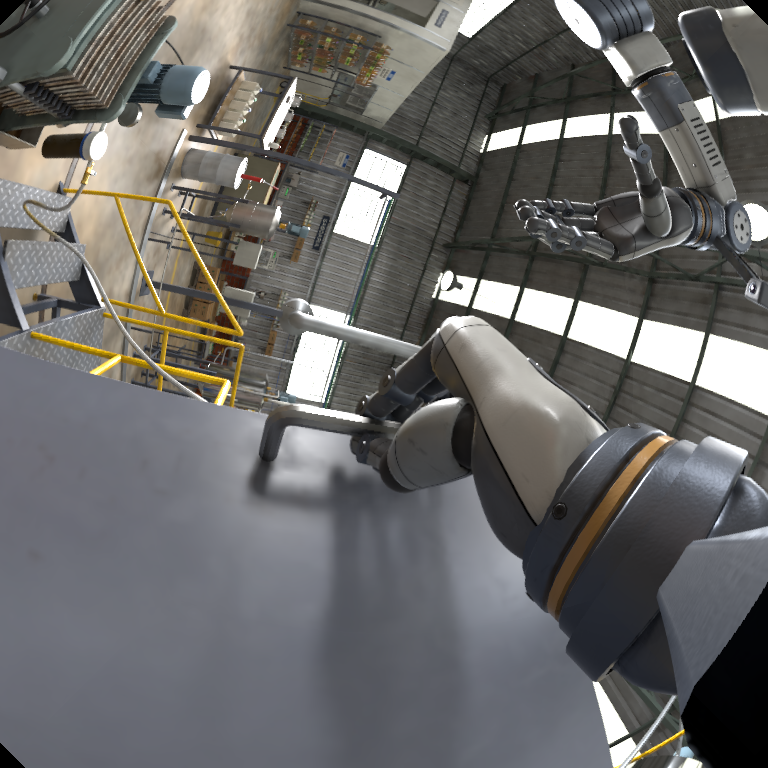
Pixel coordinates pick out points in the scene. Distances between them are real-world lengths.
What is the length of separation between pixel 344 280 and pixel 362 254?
0.83 metres

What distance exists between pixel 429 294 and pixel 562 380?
471.9 centimetres

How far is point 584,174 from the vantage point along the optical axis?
483.9 centimetres

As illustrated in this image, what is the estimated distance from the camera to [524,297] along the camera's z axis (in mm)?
6170

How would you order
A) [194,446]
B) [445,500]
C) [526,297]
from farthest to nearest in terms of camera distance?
[526,297]
[445,500]
[194,446]

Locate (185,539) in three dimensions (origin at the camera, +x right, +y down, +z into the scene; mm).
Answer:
(-98, 77, 122)

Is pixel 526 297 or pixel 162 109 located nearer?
pixel 162 109

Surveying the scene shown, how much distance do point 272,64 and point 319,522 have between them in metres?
6.63

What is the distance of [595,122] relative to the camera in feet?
14.38

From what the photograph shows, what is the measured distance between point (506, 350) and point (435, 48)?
640.0 cm

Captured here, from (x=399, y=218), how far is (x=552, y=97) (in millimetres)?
5977

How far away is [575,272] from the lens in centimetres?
515.2

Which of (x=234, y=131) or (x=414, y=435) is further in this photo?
(x=234, y=131)

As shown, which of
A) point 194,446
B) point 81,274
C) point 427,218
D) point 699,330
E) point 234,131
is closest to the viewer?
point 194,446

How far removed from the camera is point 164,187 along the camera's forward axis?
7.676ft

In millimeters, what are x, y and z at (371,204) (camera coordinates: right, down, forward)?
(-329, -4722, 7414)

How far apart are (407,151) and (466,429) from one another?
367.59 inches

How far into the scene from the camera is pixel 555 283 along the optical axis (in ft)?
18.19

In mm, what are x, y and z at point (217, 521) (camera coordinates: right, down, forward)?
(-86, 71, 138)

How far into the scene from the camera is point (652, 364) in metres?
3.68

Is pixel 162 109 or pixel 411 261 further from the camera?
pixel 411 261

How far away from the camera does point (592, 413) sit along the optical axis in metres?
0.07

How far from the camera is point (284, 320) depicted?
11.357 ft
